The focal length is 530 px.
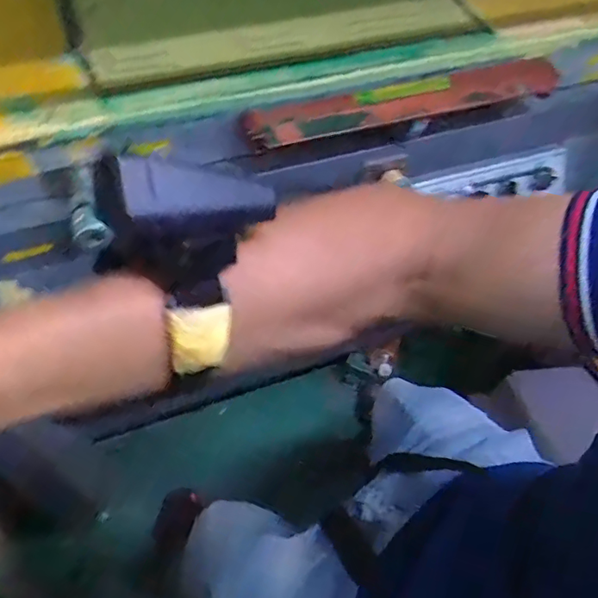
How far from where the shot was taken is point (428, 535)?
549mm

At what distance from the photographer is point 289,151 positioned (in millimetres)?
596

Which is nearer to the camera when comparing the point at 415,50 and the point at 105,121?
the point at 105,121

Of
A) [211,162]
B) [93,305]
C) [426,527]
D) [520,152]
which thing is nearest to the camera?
[93,305]

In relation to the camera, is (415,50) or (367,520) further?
(415,50)

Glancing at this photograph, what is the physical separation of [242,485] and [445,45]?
0.988 m

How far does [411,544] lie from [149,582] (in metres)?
0.795

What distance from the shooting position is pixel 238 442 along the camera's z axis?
120.0 centimetres

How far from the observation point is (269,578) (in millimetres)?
550

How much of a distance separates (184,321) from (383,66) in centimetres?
50.5

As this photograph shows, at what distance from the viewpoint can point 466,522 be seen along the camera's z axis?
548 mm

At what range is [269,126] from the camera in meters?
0.575

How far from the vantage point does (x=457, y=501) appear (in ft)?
1.804

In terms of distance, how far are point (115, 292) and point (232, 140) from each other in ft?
1.337

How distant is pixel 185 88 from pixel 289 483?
0.918m

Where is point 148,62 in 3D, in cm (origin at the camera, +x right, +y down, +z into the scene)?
(-16.2, -25.4, 57.2)

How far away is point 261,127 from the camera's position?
0.576 m

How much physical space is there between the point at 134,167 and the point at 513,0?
2.021 ft

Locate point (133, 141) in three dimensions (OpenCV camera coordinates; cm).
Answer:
(-17.8, -17.0, 57.5)

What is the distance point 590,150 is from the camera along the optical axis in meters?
0.777

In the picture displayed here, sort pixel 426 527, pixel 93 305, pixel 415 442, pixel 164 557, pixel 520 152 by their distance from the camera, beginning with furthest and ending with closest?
pixel 164 557
pixel 520 152
pixel 415 442
pixel 426 527
pixel 93 305

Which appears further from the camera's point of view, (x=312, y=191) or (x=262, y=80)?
(x=312, y=191)

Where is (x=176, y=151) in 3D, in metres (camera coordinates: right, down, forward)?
(-0.136, -0.164, 0.590)
